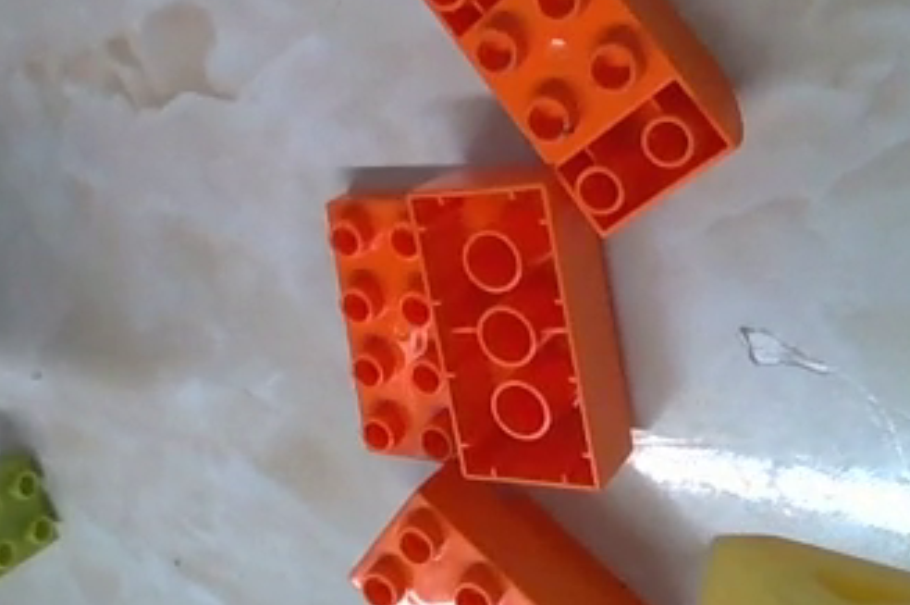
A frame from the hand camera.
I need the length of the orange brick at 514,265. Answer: 0.065 meters
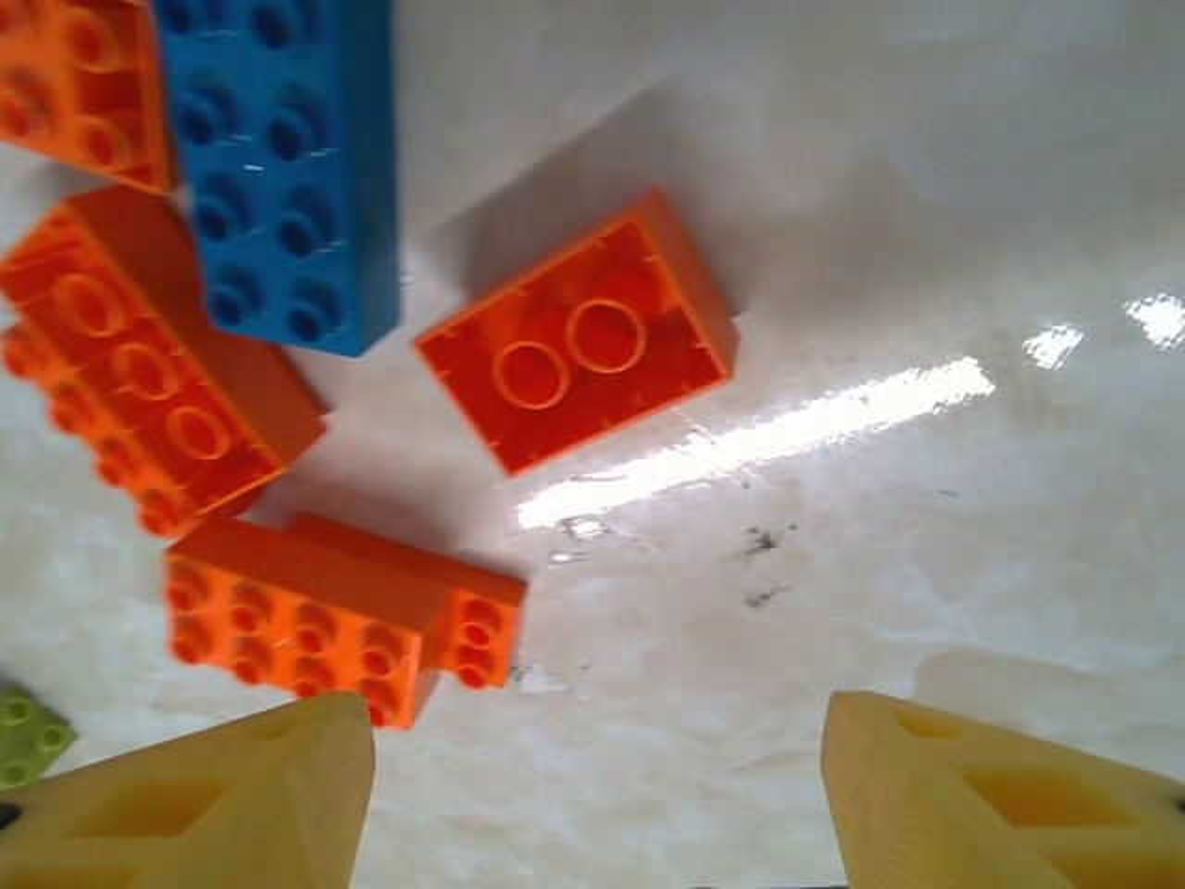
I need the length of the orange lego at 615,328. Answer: 0.050 meters
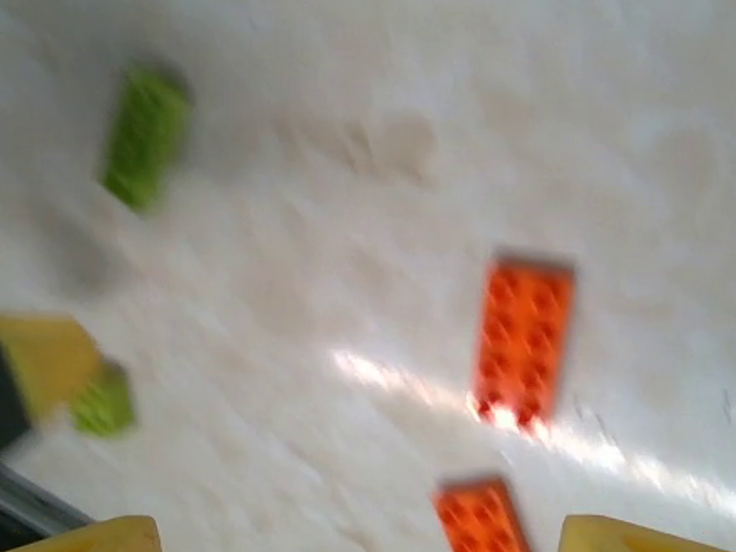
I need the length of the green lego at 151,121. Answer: 0.065 meters
